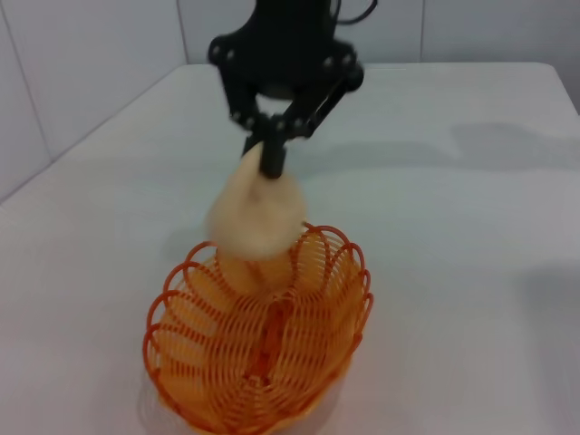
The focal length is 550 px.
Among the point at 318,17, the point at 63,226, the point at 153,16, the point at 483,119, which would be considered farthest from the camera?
the point at 153,16

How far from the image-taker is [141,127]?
71.2 centimetres

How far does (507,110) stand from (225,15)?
0.454 meters

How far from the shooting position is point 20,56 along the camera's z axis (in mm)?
573

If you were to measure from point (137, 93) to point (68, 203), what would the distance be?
0.965 ft

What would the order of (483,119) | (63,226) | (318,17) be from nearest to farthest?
(318,17) < (63,226) < (483,119)

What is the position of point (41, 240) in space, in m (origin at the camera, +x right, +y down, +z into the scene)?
(-0.219, 0.019, 0.502)

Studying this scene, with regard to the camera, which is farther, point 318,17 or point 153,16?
point 153,16

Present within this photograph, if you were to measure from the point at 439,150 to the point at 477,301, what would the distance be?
245mm

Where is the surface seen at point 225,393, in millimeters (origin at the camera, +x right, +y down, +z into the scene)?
(-35, 104, 333)

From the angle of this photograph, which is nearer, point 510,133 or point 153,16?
point 510,133

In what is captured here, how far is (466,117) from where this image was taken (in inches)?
26.48

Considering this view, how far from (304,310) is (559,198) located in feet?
0.902

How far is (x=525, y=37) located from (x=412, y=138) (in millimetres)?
317

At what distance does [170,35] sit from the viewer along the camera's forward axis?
2.858 ft

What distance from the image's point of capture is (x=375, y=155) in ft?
1.976

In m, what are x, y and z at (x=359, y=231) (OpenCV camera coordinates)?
(0.066, 0.010, 0.480)

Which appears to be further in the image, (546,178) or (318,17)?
(546,178)

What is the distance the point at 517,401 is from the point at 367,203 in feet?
0.777

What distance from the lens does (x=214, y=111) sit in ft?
2.449

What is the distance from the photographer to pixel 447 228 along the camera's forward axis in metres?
0.476

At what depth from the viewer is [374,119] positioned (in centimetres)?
68.8

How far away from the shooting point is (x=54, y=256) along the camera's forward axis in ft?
1.572
